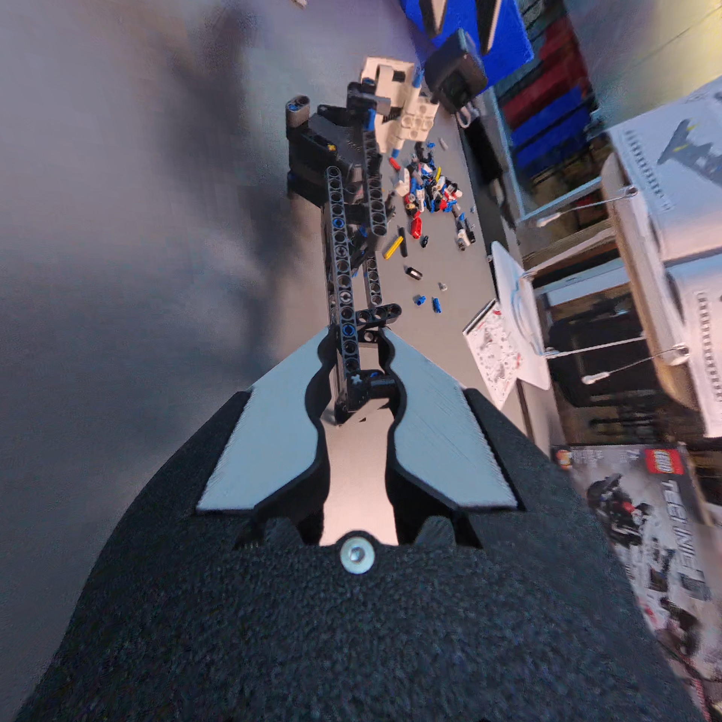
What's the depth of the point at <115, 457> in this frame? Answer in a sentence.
The point at <115, 457> has a depth from the camera of 11.3 cm.
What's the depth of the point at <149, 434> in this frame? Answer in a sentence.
The point at <149, 434> has a depth from the camera of 12.2 cm.
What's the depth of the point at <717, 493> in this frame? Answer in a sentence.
The point at <717, 493> has a depth from the camera of 235.3 cm.
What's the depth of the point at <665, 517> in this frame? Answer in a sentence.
The point at <665, 517> has a depth from the camera of 34.3 cm.
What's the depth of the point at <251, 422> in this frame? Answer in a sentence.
The point at <251, 422> has a depth from the camera of 8.3 cm.
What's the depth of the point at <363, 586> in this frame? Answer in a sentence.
The point at <363, 586> has a depth from the camera of 5.0 cm.
